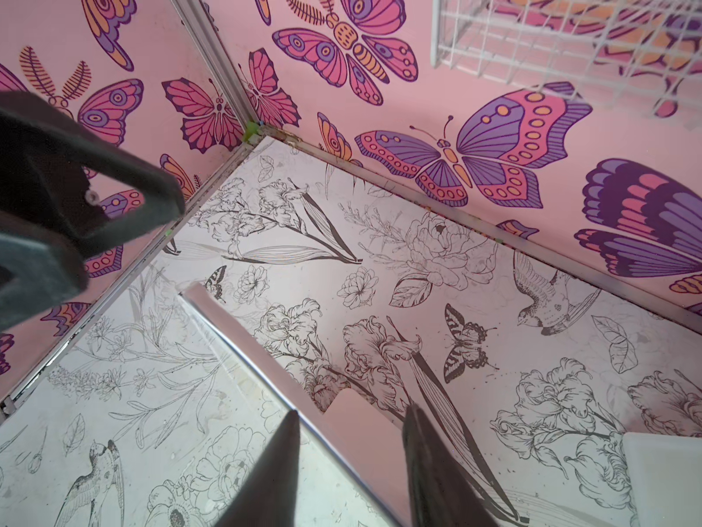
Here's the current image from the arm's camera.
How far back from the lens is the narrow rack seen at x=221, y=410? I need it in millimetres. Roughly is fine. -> approximately 416 millimeters
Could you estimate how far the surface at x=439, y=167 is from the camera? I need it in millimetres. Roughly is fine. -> approximately 454 millimeters
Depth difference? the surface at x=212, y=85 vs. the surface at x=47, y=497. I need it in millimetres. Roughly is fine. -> approximately 186 millimeters
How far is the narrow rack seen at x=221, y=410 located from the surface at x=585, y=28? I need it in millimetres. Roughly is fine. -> approximately 556 millimeters
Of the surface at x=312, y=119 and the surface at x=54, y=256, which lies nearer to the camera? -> the surface at x=54, y=256
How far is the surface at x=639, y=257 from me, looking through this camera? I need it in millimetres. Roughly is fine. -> approximately 367 millimeters
